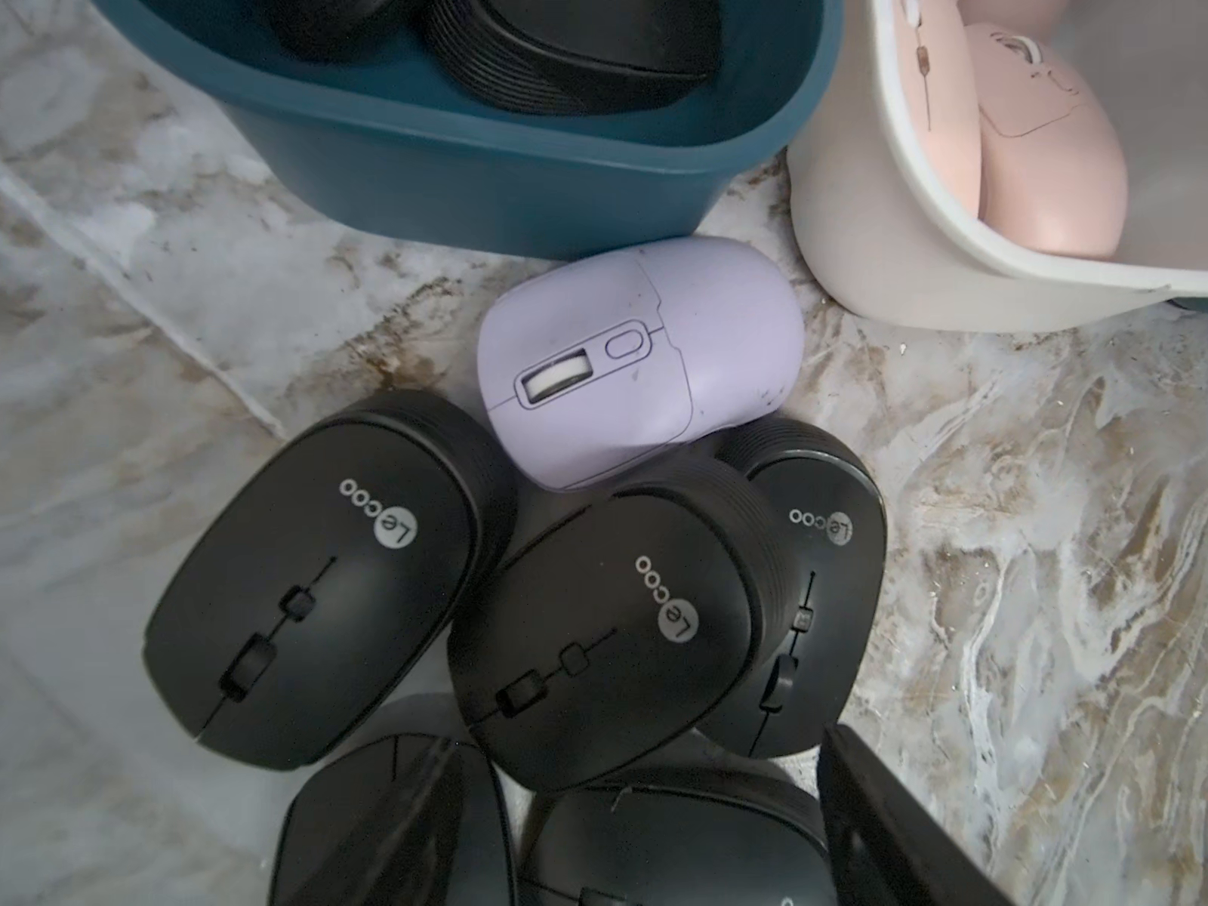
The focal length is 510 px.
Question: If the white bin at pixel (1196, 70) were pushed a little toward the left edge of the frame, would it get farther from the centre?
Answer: no

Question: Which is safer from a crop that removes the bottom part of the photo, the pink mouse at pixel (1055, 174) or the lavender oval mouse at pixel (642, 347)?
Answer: the pink mouse

